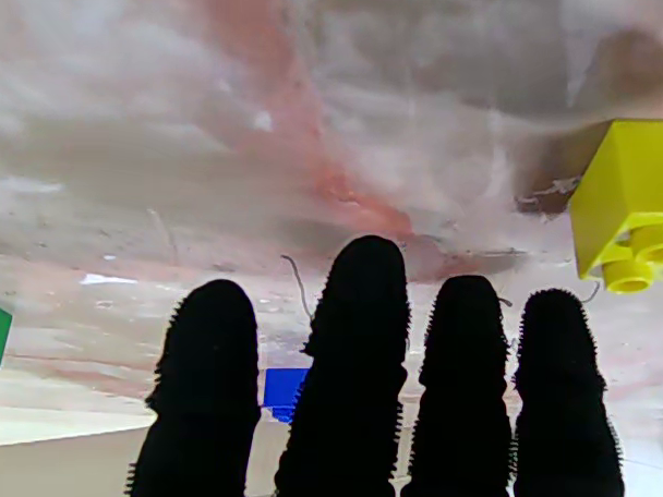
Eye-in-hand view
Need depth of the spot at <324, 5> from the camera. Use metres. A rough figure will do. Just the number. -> 0.09
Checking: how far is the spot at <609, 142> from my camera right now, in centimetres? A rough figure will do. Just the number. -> 11
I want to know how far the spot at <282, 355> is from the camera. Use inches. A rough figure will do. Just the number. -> 11
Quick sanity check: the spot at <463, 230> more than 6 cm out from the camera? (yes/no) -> Yes.
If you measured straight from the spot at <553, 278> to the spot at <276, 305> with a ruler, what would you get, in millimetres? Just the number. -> 95
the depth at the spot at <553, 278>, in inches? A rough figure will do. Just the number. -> 7
